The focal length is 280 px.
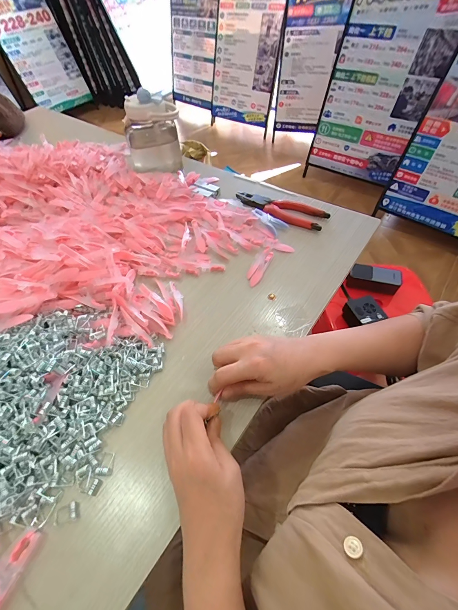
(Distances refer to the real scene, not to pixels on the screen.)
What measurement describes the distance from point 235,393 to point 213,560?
0.141 meters

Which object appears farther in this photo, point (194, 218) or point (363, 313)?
point (363, 313)

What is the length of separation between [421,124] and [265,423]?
1.577 meters

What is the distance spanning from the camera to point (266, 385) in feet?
0.992

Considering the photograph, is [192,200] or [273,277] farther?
[192,200]

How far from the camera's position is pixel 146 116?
54.9cm

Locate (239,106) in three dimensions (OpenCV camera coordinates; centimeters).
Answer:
(9.4, -171.9, 238.2)

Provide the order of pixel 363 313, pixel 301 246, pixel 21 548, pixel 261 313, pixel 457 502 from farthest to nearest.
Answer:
pixel 363 313, pixel 301 246, pixel 261 313, pixel 21 548, pixel 457 502

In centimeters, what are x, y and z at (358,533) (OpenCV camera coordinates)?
(8.5, 15.0, 18.1)

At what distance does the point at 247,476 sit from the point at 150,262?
0.347 metres

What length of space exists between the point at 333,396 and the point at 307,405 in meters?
0.043

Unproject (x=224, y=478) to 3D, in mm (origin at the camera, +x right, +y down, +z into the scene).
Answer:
(-4, 154, 244)

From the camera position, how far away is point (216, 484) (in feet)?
0.775

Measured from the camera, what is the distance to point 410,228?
5.193 ft

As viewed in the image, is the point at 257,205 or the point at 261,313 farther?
the point at 257,205

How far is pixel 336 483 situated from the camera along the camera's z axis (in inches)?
8.27

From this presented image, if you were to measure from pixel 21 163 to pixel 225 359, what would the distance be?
648 millimetres

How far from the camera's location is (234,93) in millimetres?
2351

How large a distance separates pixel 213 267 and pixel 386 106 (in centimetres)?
187.4

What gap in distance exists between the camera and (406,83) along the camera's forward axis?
157.3cm

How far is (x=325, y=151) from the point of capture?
178.9 cm

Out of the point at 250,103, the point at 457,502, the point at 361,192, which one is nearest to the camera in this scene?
the point at 457,502

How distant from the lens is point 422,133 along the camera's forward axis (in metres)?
1.336
